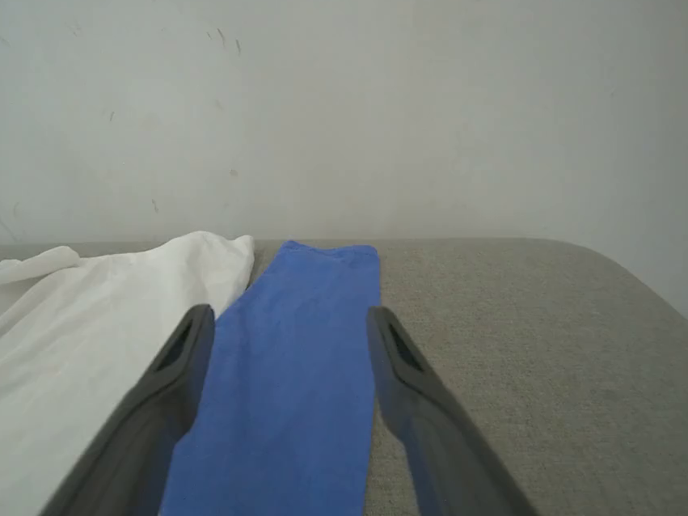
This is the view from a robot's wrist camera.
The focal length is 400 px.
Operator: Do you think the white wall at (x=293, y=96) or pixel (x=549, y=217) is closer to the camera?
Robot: The white wall at (x=293, y=96).
